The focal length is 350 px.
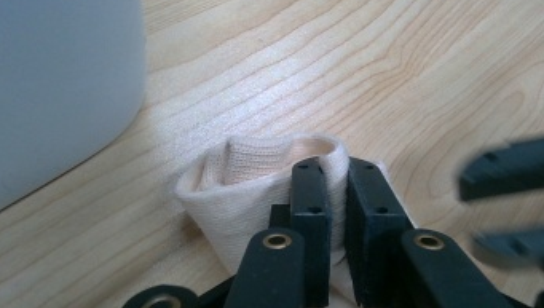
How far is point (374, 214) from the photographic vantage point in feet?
0.22

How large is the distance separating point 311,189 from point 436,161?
105mm

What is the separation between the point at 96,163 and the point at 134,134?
0.02 metres

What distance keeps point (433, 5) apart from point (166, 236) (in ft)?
0.66

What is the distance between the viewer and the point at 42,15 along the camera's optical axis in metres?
0.07

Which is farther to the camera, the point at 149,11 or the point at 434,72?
the point at 434,72

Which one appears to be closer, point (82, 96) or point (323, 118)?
point (82, 96)

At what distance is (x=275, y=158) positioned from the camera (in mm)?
106

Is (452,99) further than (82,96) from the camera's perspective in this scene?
Yes

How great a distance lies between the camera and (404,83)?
173 mm

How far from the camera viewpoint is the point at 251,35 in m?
0.16

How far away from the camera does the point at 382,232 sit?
0.07 m

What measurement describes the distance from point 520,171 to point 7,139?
138mm

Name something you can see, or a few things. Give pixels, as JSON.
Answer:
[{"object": "small cream knitted sock", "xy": [259, 181]}]

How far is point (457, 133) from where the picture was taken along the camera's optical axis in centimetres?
16.5

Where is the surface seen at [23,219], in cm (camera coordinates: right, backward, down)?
(-7.5, -10.9, 2.0)

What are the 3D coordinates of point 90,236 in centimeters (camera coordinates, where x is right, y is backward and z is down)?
(-5.6, -11.1, 2.6)

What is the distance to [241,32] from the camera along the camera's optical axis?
163mm
